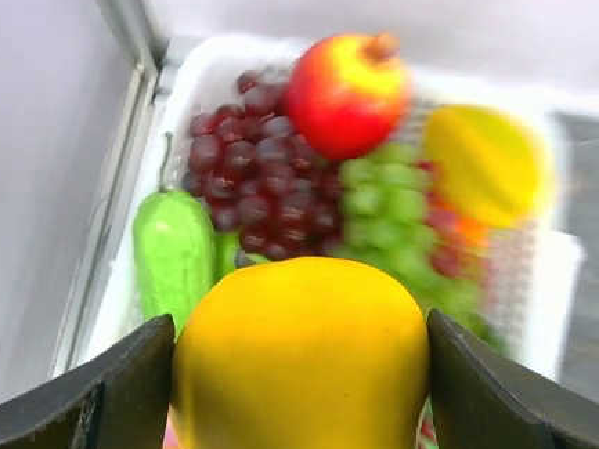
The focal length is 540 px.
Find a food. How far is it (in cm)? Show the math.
Location: (347, 93)
Opposite edges: (290, 116), (407, 74)
Size in the image = sqrt((407 - 290)**2 + (116 - 74)**2) = 124 px
Actual size ~ 7.4 cm
Distance = focal length * actual size / size in the image = 540 * 7.4 / 124 = 32.2 cm
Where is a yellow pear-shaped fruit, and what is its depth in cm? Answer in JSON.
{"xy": [302, 355], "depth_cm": 11.7}
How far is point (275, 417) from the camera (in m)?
0.116
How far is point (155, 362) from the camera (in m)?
0.124
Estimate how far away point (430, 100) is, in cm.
37.8
